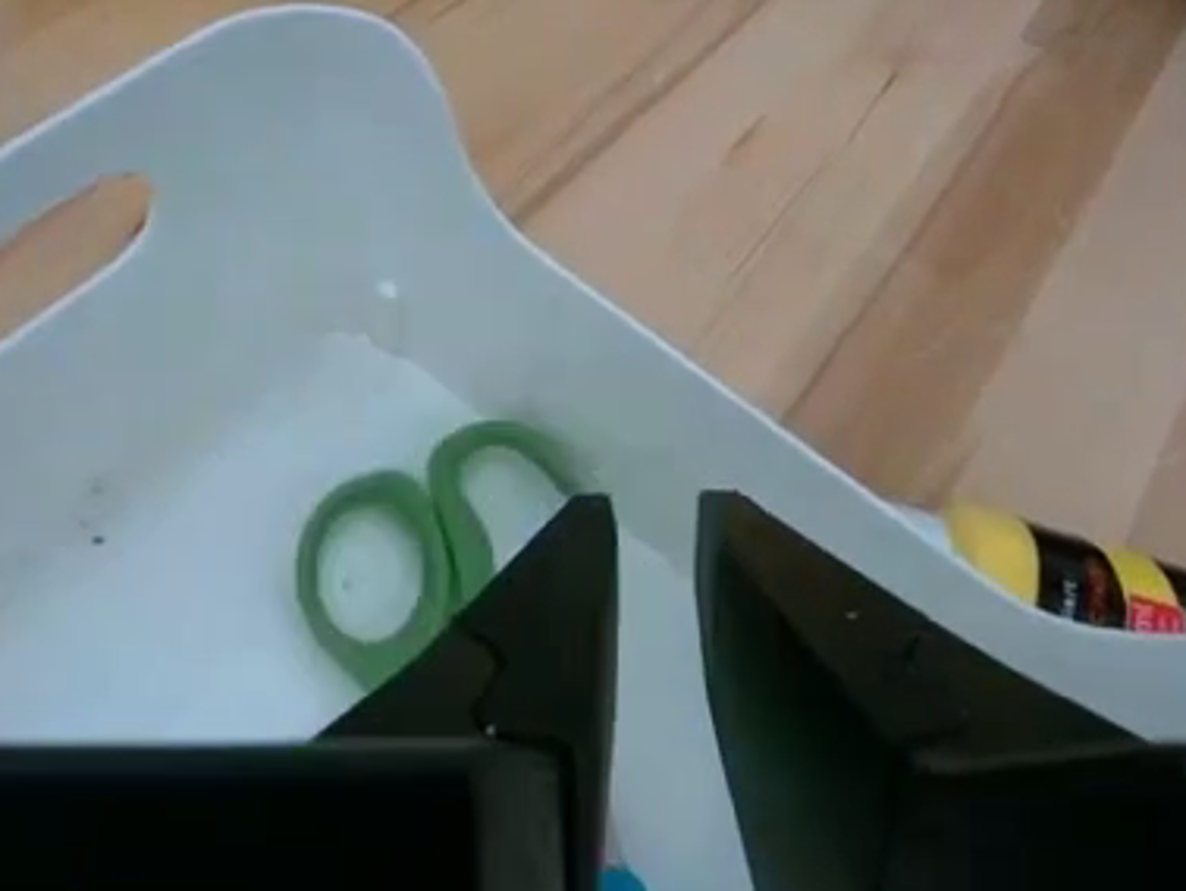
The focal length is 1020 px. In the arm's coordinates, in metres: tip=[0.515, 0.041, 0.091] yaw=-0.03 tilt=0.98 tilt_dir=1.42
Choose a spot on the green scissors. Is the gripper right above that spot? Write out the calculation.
Green scissors: at (431, 509)
Spot straight below the gripper: (540, 766)
Error right in the picture ~ -0.024 m
Error up in the picture ~ 0.043 m
Picture right, in the arm's axes = (cos(yaw), sin(yaw)) = (cos(-0.03), sin(-0.03)) = (1.000, -0.030)
Picture up, in the arm's axes = (-sin(yaw), cos(yaw)) = (0.030, 1.000)
Move = error right * picture right + error up * picture up = -0.024 * (1.000, -0.030) + 0.043 * (0.030, 1.000) = (-0.023, 0.044) m
New position = tip + move = (0.515, 0.041) + (-0.023, 0.044) = (0.492, 0.085) m
Length of the move = sqrt((-0.023)**2 + 0.044**2) = 0.050 m
Lined up (within 0.02 m)? 0.050 >= 0.02, so no
